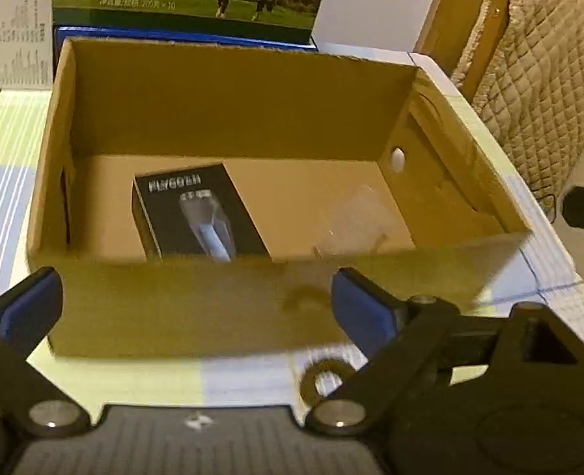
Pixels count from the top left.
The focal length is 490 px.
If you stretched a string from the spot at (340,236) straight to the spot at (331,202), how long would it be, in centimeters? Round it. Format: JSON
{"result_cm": 4}

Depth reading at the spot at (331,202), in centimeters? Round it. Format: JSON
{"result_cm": 48}

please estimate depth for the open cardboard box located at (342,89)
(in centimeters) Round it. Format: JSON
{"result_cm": 44}

